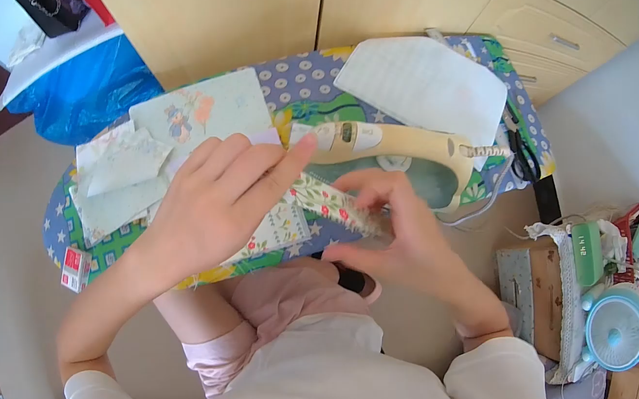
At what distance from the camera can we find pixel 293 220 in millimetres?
388

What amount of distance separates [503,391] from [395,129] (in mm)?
284

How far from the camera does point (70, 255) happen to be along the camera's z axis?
0.308 m

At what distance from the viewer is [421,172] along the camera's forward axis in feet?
1.171

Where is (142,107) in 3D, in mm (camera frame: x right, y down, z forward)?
(-263, -150, 383)

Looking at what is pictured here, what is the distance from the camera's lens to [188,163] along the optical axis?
192mm

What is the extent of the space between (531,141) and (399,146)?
0.336m

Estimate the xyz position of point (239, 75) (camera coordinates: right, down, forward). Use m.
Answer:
(-0.116, -0.192, 0.417)

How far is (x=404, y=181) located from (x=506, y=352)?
213mm

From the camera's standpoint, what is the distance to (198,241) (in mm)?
186

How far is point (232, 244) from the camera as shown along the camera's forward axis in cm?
18.9

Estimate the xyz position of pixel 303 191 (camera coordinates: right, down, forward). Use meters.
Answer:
(-0.011, -0.006, 0.209)

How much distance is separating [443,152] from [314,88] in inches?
8.44

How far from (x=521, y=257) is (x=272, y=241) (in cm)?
80.3

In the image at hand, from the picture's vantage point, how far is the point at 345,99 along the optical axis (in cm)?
42.8

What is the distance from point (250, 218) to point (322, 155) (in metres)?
0.170

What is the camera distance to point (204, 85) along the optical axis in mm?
409

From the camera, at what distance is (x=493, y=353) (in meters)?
0.240
